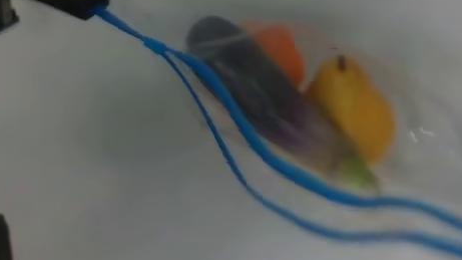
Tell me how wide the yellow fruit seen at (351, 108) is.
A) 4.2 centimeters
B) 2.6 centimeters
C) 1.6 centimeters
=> A)
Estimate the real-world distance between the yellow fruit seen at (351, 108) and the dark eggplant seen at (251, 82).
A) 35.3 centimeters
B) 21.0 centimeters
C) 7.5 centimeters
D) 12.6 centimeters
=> C)
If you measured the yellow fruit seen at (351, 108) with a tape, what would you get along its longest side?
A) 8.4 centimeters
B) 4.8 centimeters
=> A)
